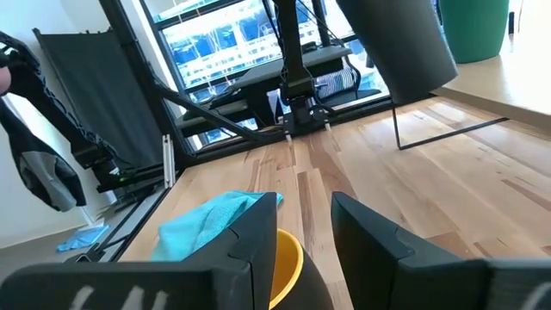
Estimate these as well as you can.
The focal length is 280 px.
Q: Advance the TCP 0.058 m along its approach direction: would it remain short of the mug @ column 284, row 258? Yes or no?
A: yes
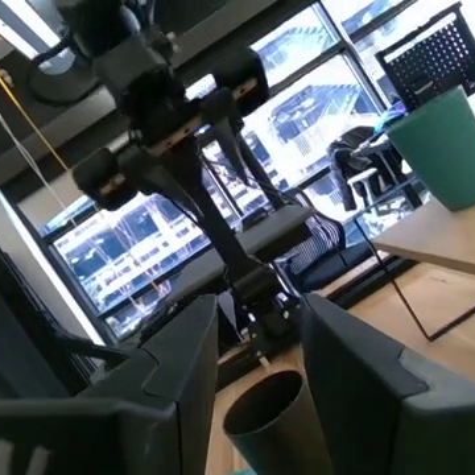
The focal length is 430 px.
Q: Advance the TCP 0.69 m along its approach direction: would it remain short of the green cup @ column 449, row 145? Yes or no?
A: no
